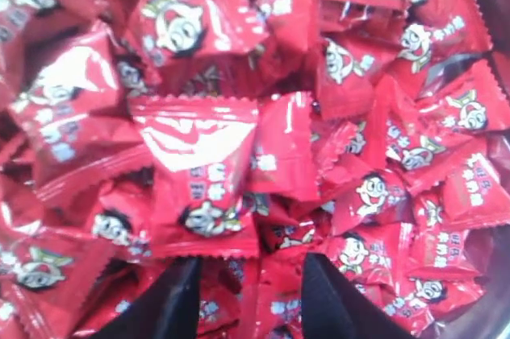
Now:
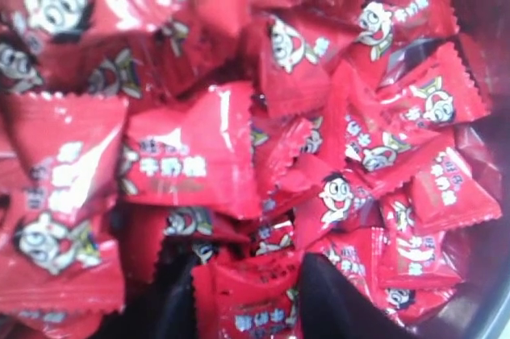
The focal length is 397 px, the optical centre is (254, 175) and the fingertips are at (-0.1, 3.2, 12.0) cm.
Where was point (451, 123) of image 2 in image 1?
[483, 130]
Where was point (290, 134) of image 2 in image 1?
[337, 135]
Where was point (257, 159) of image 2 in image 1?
[311, 156]
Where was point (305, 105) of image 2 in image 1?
[351, 110]
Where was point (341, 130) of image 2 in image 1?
[383, 134]
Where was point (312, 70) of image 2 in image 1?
[359, 82]
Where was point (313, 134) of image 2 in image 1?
[357, 136]
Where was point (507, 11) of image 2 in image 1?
out of view
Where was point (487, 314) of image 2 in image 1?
[509, 317]
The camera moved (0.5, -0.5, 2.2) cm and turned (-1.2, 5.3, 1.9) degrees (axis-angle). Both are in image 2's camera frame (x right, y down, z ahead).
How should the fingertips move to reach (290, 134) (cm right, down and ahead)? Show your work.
In image 1: (337, 135)
Lens distortion: small
Corrected for the turn = (337, 135) rotated by (1.2, -5.3, -1.9) degrees = (298, 125)
Disparity in y = 125 − 134 = -9 px, too small to triangulate
Depth by eye ≈ 10.3 cm
Right of the camera = (x − centre x) × depth / focal length = (290 − 254) × 10.3 / 397 = 0.9 cm
Down from the camera = (y − centre y) × depth / focal length = (134 − 175) × 10.3 / 397 = -1.1 cm
From the fingertips = (right, down, depth) − fingertips = (0.9, -1.1, 10.3) − (-0.1, 3.2, 12.0) = (1.0, -4.3, -1.7) cm
Is that point where the fingertips would close? no
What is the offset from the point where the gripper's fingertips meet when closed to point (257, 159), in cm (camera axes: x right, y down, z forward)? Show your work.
In image 1: (311, 156)
Lens distortion: small
Corrected for the turn = (311, 156) rotated by (1.2, -5.3, -1.9) degrees = (273, 147)
Disparity in x = 273 − 257 = 16 px
Pixels from centre = 273 − 254 = 19 px
Depth = (focal length × move right − pixels from centre × move ahead) / disparity = (397 × 0.5 − 19 × 2.2) / 16 = (198.5 − 41.8) / 16 = 156.7 / 16 = 9.8 cm
Right of the camera = (x − centre x) × depth / focal length = (257 − 254) × 9.8 / 397 = 0.1 cm
Down from the camera = (y − centre y) × depth / focal length = (159 − 175) × 9.8 / 397 = -0.4 cm
From the fingertips = (right, down, depth) − fingertips = (0.1, -0.4, 9.8) − (-0.1, 3.2, 12.0) = (0.2, -3.6, -2.2) cm
Is that point where the fingertips would close? no
